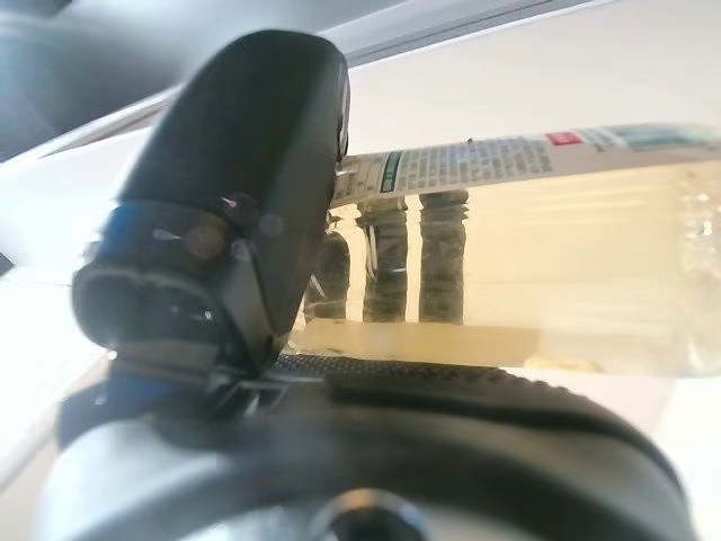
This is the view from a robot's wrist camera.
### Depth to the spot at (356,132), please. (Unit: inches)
13.1 in.

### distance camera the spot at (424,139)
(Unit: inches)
12.3 in.

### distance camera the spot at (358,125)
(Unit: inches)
12.9 in.

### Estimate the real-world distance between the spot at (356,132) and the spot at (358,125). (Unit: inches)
0.3 in.

